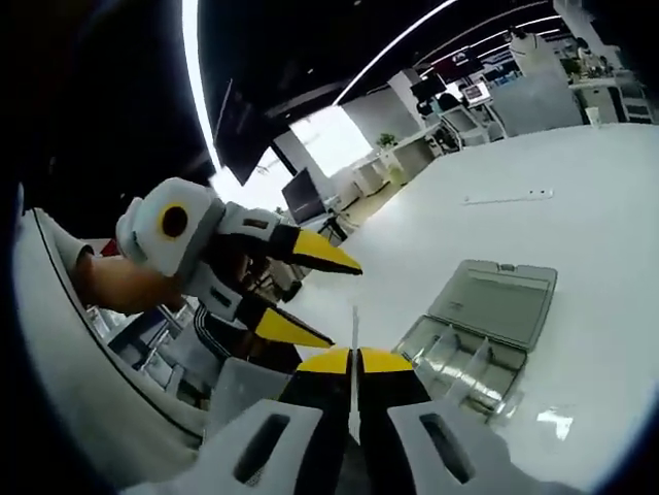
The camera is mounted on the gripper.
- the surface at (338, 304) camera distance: 21 inches.
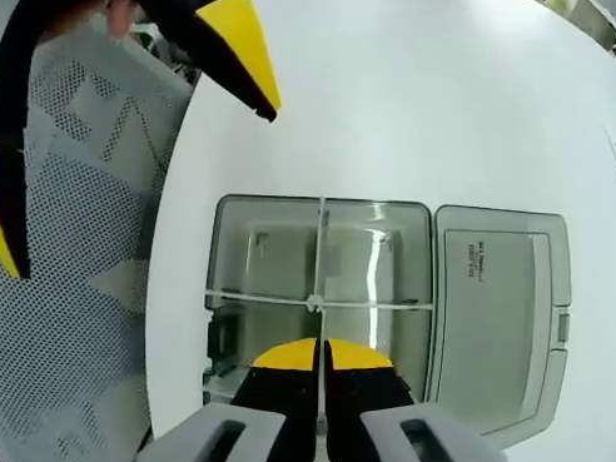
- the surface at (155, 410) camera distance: 6 inches.
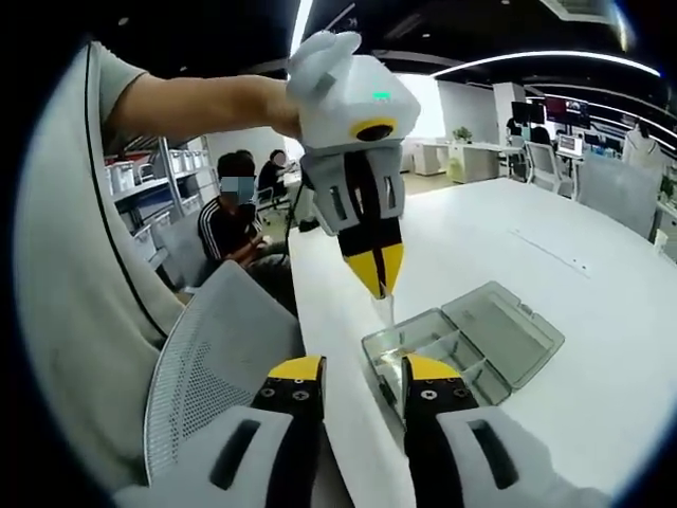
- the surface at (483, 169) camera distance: 135 inches.
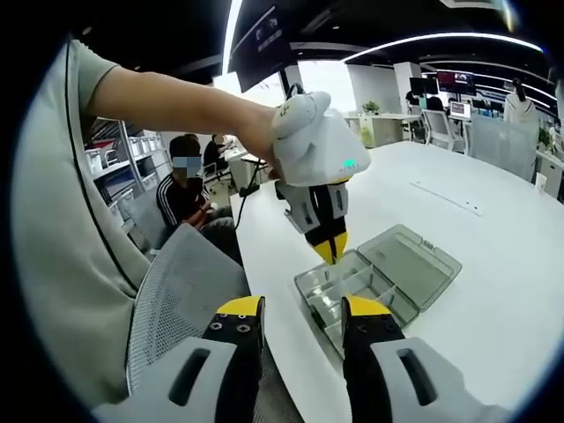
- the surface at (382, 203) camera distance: 19 inches.
